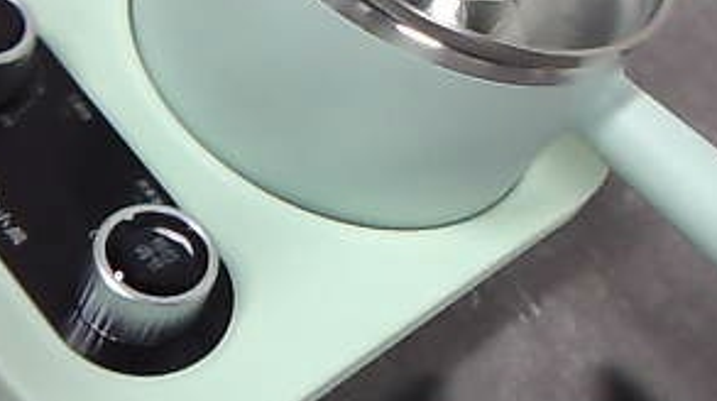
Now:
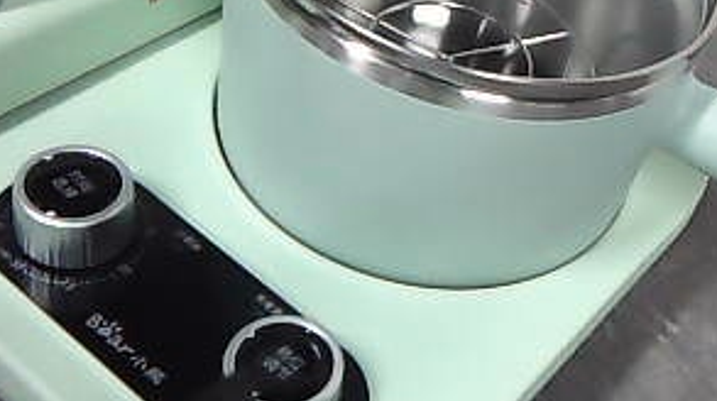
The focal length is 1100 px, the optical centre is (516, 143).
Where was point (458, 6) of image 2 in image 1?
out of view
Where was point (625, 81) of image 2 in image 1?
[556, 58]
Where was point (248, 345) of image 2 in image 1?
[123, 228]
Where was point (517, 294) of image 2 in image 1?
[399, 242]
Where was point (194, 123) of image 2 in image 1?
out of view
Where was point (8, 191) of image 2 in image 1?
out of view
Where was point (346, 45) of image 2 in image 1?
out of view
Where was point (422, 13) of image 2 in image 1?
out of view
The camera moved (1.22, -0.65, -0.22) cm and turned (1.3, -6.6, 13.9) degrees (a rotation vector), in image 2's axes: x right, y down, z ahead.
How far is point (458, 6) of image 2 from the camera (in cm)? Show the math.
In image 1: out of view, so can't triangulate
Depth ≈ 40.4 cm
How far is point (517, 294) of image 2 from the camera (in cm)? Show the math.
In image 1: (399, 242)
Lens distortion: small
Corrected for the turn = (399, 242) rotated by (-1.3, 6.6, -13.9) degrees = (555, 276)
Disparity in x = 555 - 517 = 38 px
Pixels from centre = 555 - 516 = 39 px
Depth = (focal length × move right - pixels from centre × move ahead) / disparity = (1100 × 1.22 - 39 × (-0.22)) / 38 = (1342 - (-8.58)) / 38 = 1350.58 / 38 = 35.5 cm
